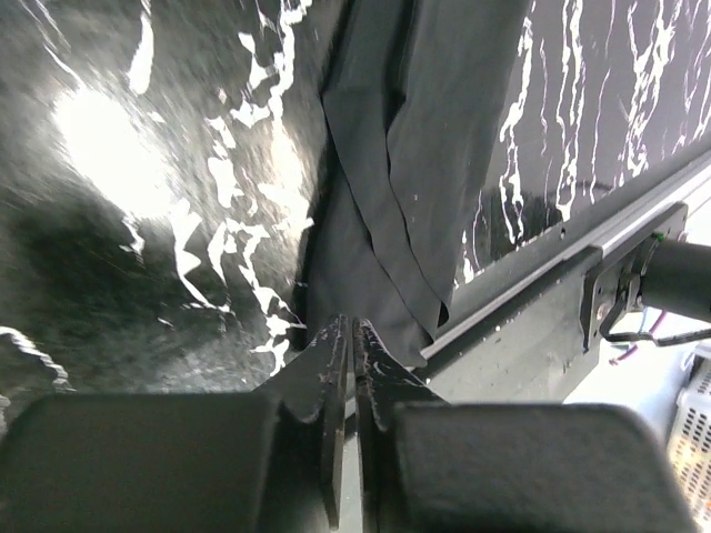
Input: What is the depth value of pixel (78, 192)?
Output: Roughly 0.113 meters.
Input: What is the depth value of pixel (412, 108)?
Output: Roughly 0.180 meters.
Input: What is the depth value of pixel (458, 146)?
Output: Roughly 0.203 meters.
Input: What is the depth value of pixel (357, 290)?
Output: Roughly 0.185 meters.
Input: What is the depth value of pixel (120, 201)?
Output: Roughly 0.120 meters.
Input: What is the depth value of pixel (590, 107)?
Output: Roughly 0.274 meters.
